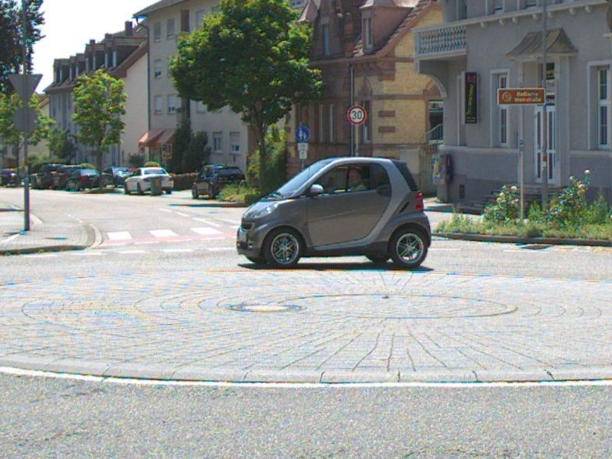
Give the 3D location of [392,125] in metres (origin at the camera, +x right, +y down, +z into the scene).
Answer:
(3.48, -3.96, 51.65)

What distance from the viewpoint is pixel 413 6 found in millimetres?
53146

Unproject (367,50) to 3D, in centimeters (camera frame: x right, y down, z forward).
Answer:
(253, -707, 5321)

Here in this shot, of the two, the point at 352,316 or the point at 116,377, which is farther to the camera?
the point at 352,316

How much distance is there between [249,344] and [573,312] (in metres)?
4.04

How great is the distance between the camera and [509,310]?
41.0ft

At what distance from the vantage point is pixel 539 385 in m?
8.01

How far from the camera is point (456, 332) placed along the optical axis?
34.5 feet

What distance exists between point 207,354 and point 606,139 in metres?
27.0

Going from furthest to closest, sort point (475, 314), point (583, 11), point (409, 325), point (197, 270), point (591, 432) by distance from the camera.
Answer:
1. point (583, 11)
2. point (197, 270)
3. point (475, 314)
4. point (409, 325)
5. point (591, 432)

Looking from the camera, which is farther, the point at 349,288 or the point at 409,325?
the point at 349,288

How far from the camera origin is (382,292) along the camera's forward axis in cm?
1446

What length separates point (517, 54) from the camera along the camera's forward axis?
37059 mm

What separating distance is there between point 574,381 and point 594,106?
27.9 metres

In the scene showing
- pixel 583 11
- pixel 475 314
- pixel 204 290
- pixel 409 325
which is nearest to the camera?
pixel 409 325

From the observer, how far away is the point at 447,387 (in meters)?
7.85

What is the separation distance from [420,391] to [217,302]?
5753 mm

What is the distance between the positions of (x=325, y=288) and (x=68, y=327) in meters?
4.59

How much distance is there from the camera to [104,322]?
11.4 metres

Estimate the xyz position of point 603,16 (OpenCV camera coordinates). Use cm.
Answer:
(805, -549, 3415)

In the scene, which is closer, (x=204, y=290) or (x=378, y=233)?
(x=204, y=290)

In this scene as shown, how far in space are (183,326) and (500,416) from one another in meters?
4.61

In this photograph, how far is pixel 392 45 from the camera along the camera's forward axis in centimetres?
5135
